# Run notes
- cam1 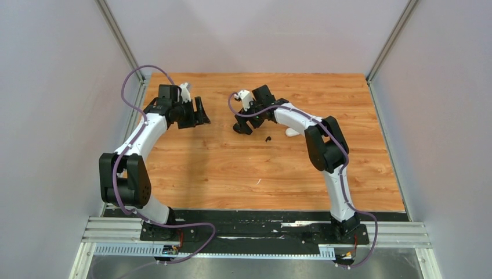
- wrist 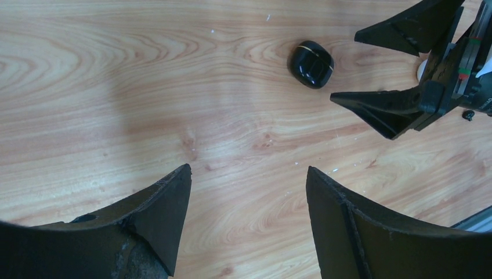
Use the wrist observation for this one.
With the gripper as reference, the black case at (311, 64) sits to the right.
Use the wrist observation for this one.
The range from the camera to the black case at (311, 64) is 276 mm.
